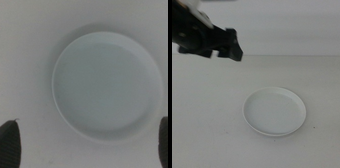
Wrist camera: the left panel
The white bowl seen at x=107, y=85 has a width of 185 millimeters.
From the viewpoint of this photo, the white bowl seen at x=107, y=85 is 385 millimeters away.
